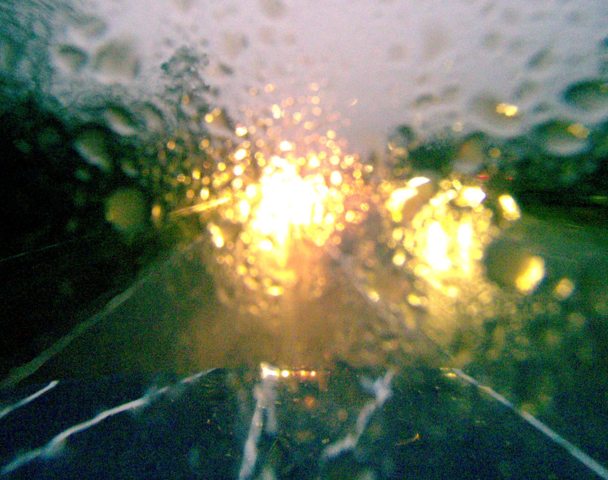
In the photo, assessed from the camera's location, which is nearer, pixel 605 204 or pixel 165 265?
pixel 165 265

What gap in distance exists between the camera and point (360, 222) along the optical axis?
1453 centimetres

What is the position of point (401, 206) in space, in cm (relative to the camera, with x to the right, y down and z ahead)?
(443, -163, 1756)

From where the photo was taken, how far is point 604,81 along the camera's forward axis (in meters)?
49.7

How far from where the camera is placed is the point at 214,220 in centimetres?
1607

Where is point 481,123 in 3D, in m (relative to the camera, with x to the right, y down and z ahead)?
(1.20, -0.81, 2.52)

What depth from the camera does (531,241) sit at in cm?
967

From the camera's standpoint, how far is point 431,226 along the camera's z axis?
672 inches

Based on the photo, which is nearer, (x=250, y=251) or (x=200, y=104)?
(x=250, y=251)

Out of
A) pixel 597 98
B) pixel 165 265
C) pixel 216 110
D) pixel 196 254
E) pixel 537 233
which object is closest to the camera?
pixel 165 265

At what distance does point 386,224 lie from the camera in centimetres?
1366

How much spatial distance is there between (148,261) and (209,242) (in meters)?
2.52

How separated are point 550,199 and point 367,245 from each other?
8.75 meters

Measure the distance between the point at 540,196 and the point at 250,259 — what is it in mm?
12176

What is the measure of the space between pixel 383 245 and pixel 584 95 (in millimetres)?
56862

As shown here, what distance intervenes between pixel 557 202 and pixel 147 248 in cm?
1397

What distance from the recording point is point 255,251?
28.7 feet

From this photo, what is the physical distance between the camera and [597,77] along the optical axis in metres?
50.5

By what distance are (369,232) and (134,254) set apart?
6.87m

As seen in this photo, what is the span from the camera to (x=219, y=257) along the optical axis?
824 cm

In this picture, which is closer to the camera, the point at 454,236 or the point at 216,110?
the point at 454,236

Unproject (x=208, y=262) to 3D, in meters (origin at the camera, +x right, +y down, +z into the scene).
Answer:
(-2.11, 0.47, 7.75)

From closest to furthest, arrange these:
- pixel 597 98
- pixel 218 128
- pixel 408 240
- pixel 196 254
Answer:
1. pixel 196 254
2. pixel 408 240
3. pixel 597 98
4. pixel 218 128
